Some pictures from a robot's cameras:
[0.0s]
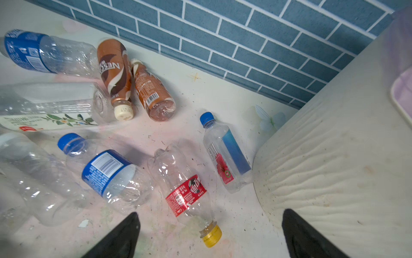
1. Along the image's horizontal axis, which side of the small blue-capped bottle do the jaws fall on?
left
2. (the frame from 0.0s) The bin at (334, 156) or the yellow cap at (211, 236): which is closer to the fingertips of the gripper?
yellow cap
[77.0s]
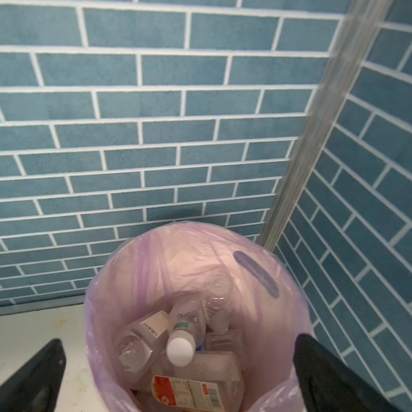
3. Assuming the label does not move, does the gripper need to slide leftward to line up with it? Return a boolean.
false
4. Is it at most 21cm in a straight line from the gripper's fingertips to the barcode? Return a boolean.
false
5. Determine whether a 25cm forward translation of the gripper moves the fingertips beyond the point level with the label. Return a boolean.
true
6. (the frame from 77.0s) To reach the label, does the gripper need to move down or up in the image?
down
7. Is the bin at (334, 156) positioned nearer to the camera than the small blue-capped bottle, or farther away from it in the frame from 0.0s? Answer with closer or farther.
closer
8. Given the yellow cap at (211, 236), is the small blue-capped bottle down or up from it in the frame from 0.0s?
up
